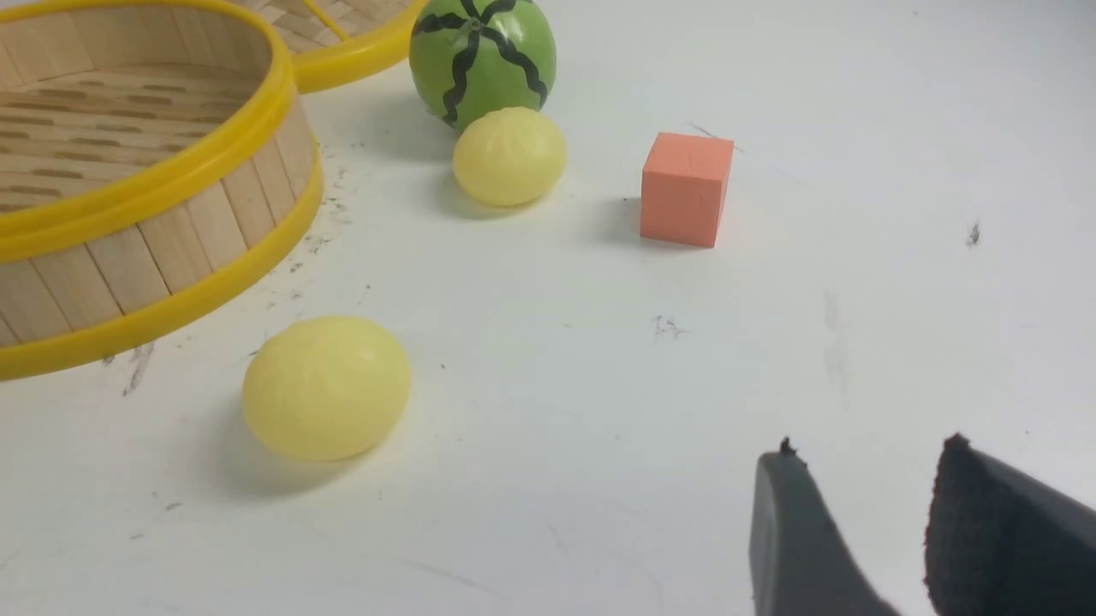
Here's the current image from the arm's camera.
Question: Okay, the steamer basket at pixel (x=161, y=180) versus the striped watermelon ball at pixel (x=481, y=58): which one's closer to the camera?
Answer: steamer basket

